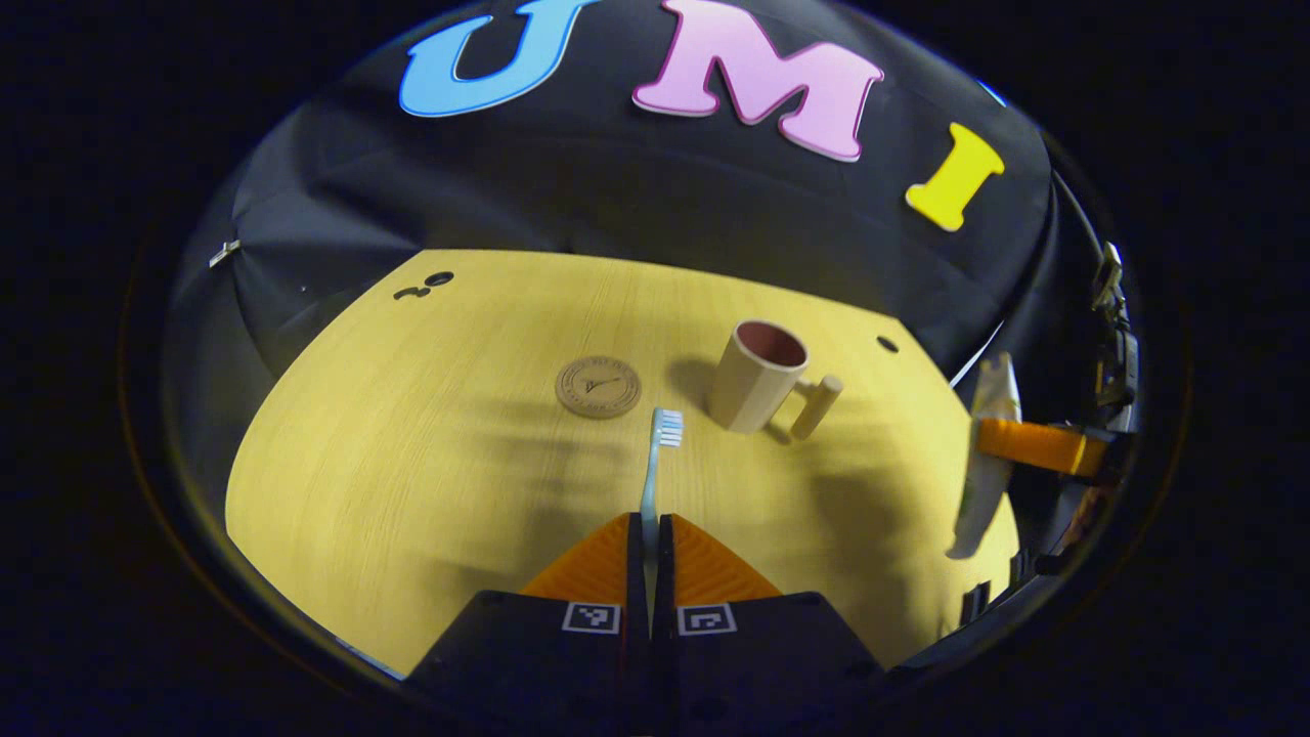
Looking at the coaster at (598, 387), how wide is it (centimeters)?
Approximately 9.4 centimeters.
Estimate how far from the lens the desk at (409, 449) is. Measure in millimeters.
Approximately 243 millimeters.
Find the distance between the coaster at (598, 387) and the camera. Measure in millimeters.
Approximately 349 millimeters.
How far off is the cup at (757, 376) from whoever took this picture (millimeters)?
Approximately 273 millimeters.
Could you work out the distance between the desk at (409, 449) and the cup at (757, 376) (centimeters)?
Approximately 33.4 centimeters.
